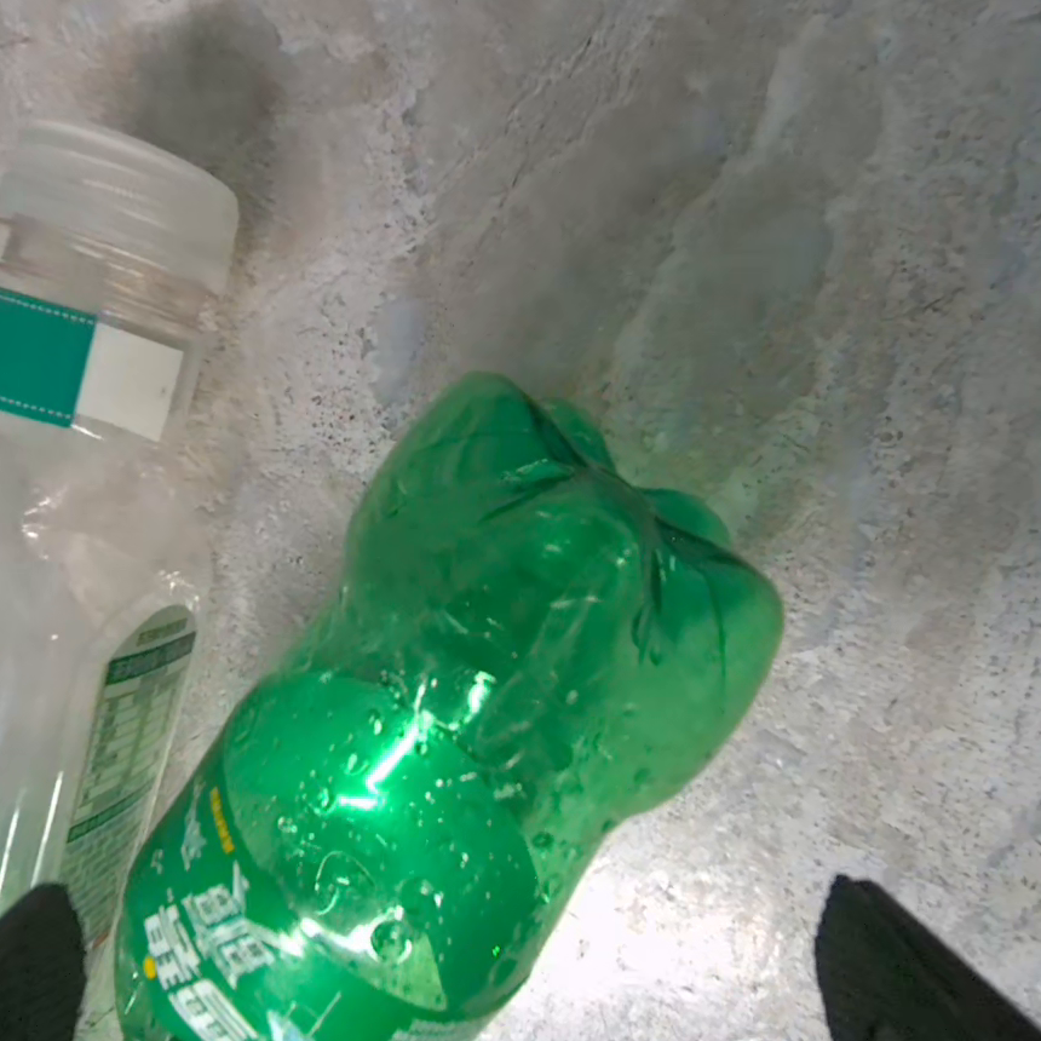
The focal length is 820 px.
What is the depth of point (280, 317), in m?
0.17
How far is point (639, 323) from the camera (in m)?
0.15
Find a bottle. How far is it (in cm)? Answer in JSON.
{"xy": [530, 663], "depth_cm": 10.1}
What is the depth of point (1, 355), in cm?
13.8
